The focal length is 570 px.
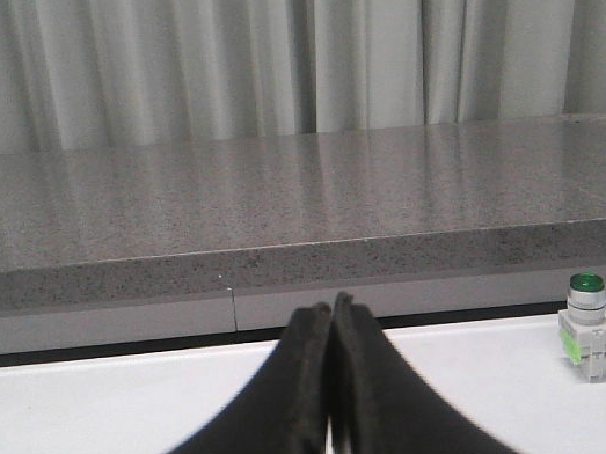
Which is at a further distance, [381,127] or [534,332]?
[381,127]

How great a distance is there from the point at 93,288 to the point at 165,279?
63mm

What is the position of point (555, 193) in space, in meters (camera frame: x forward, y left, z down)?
(0.602, -0.272, -0.036)

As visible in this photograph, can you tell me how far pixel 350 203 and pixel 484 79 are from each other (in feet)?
2.184

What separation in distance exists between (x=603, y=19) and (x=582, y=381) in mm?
985

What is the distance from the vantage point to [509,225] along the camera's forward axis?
0.518 meters

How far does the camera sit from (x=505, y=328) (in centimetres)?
53.3

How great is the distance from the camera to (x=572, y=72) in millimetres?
1167

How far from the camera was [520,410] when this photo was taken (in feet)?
1.374

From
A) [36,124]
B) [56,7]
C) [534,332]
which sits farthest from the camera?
[36,124]

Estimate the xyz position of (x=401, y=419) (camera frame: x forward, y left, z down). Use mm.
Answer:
(75, -13, 25)

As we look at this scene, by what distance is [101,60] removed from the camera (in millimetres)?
1123

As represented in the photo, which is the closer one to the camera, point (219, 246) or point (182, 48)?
point (219, 246)

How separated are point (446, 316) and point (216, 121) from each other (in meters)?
0.739

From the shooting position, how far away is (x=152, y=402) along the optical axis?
472 millimetres

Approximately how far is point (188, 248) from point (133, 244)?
0.058 metres

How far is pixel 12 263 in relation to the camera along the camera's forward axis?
52.8 cm

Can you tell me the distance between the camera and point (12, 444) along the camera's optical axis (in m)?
0.437

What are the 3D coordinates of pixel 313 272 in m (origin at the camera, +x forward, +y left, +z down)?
(0.525, -0.010, 0.042)

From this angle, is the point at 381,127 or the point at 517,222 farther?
the point at 381,127

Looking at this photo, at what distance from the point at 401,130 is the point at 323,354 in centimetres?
103.0

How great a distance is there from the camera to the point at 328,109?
3.721ft

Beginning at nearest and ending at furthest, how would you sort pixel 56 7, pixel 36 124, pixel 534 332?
pixel 534 332 → pixel 56 7 → pixel 36 124
